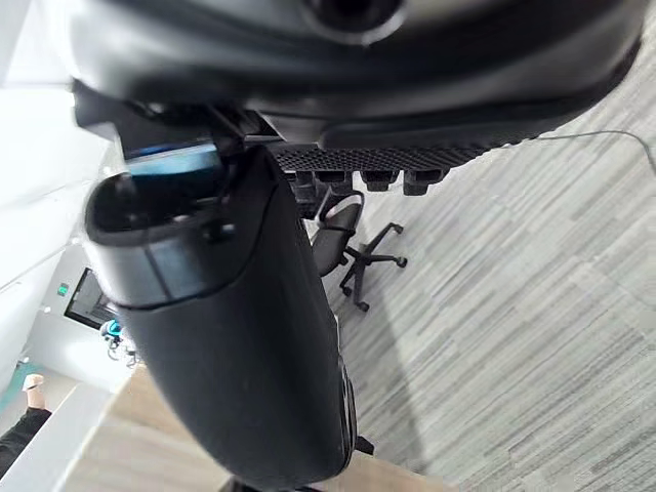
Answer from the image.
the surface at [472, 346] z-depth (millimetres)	1092
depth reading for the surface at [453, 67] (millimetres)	41
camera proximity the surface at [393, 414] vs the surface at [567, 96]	surface at [567, 96]
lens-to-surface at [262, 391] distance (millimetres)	53
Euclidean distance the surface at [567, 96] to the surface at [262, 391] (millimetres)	69
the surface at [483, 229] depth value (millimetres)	1358
